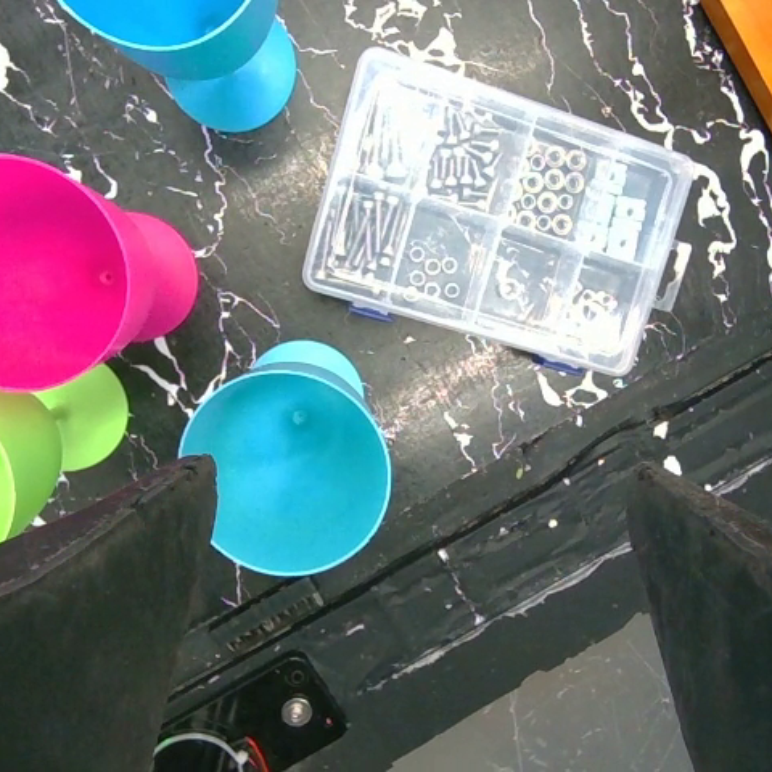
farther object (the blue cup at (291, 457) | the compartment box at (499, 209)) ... compartment box
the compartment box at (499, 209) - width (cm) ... 13
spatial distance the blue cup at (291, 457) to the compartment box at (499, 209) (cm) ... 18
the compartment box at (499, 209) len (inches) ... 8
